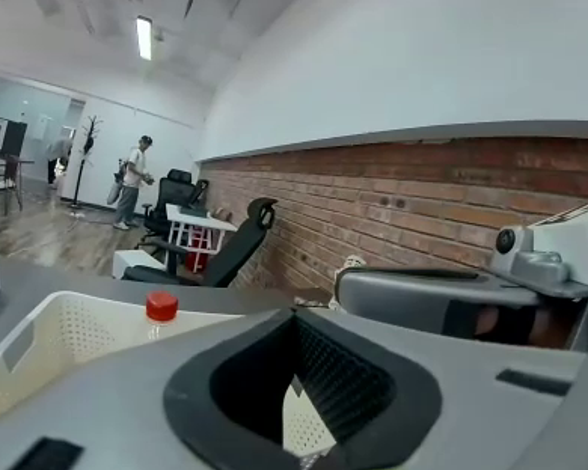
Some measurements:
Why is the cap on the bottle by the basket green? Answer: The cap on that bottle is actually red, not green.
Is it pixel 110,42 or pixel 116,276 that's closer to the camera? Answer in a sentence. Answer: Pixel 116,276 is closer.
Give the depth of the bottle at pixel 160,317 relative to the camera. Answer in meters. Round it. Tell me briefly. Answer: About 0.2 m.
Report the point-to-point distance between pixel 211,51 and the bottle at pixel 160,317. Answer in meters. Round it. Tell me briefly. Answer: About 4.2 m.
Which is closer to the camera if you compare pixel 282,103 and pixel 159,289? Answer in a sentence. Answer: Pixel 159,289 is the nearer one.
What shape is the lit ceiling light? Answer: A long rectangle
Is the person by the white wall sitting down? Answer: No, they're standing
